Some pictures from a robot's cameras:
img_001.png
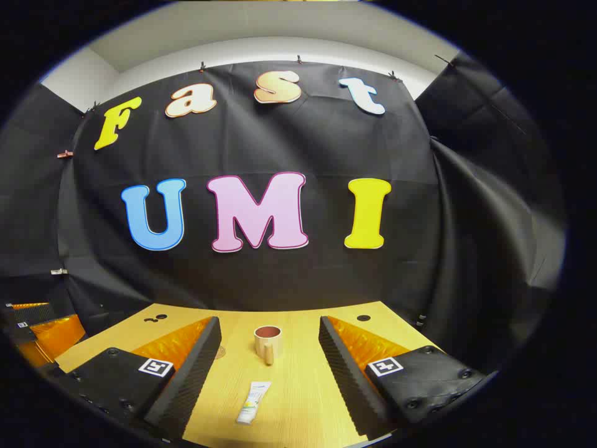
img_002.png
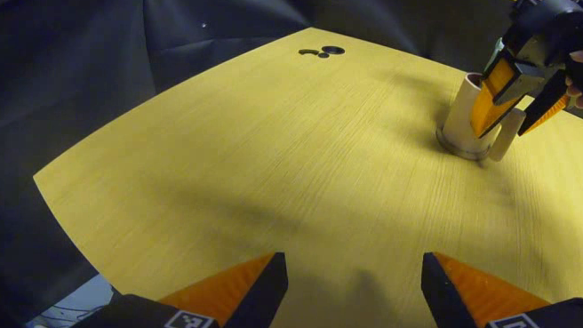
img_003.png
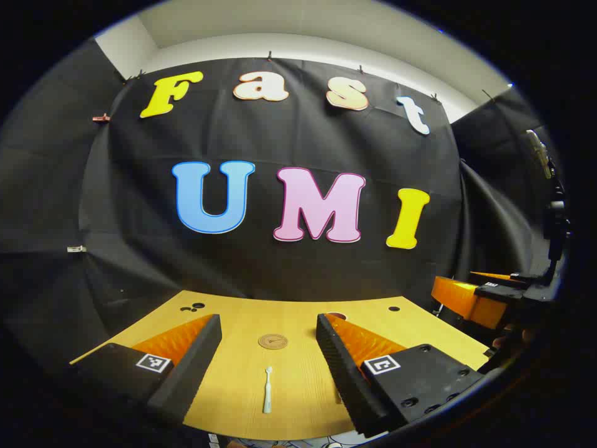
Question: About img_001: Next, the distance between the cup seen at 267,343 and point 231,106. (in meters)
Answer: The cup seen at 267,343 and point 231,106 sit about 0.939 m from each other.

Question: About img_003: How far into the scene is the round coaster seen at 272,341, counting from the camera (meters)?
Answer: From where the picture was taken, the round coaster seen at 272,341 is about 0.508 m away.

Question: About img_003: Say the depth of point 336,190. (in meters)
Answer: The distance from the camera to point 336,190 is 0.775 m.

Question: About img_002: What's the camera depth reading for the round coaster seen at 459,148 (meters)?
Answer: Relative to the camera, the round coaster seen at 459,148 sits at a depth of 0.337 m.

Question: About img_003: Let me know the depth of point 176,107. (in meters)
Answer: Point 176,107 has a depth from the camera of 0.649 m.

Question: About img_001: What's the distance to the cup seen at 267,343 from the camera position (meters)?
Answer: The camera depth at the cup seen at 267,343 is 0.405 m.

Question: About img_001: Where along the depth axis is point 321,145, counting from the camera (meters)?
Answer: The distance from the camera to point 321,145 is 0.714 m.

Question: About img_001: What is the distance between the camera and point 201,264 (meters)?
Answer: Along the camera's viewing axis, point 201,264 is 0.722 m out.

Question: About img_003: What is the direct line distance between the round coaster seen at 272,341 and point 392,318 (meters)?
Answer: The real-world distance between the round coaster seen at 272,341 and point 392,318 is approximately 0.488 m.

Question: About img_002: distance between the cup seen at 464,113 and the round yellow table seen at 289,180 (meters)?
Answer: The cup seen at 464,113 and the round yellow table seen at 289,180 are 0.240 m apart.

